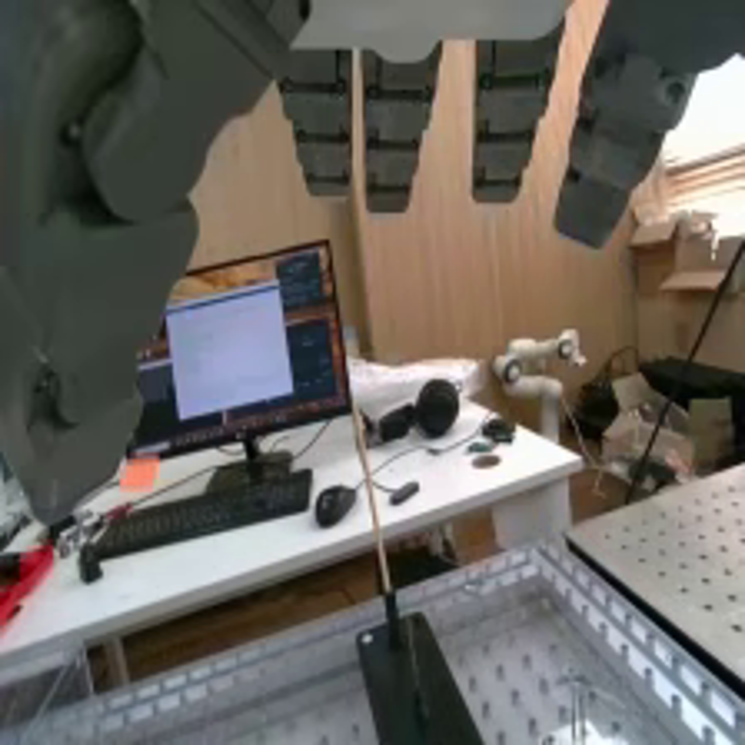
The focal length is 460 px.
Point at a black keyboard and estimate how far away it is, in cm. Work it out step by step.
Location: (144, 530)
Edge pixels: (101, 539), (312, 489)
Apparent span = √((312 − 101)² + (539 − 489)²) = 217 px
Physical span ≈ 43.3 cm
Distance from the camera = focal length × physical span ÷ apparent span = 460 × 43.3 ÷ 217 = 91.8 cm
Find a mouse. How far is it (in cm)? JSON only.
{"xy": [330, 507], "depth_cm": 81.3}
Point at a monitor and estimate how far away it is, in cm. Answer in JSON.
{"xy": [247, 350], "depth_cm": 107.1}
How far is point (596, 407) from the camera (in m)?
2.950
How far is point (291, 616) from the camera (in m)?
1.876
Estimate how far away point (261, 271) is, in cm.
107.6
